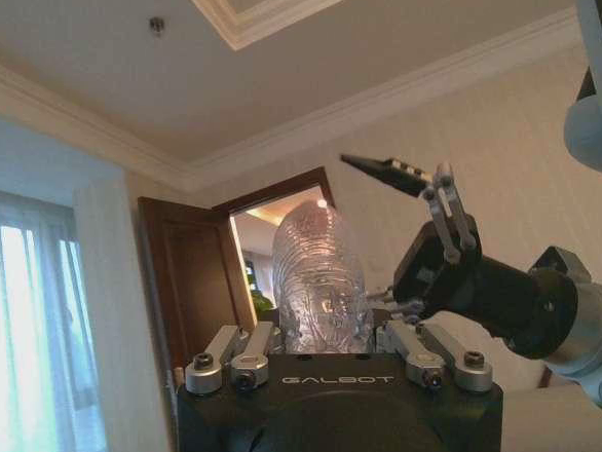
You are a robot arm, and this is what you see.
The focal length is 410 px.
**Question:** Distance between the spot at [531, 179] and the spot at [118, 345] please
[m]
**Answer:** 2.47 m.

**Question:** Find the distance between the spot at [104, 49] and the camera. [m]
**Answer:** 1.74 m.

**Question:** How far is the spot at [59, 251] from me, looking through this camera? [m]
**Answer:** 2.48 m.

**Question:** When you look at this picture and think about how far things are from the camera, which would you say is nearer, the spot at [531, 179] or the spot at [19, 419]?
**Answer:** The spot at [19, 419].

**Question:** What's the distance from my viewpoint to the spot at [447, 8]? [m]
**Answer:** 2.06 m.

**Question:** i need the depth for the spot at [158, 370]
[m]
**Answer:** 2.04 m.

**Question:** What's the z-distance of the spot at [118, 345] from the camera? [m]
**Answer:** 2.12 m.

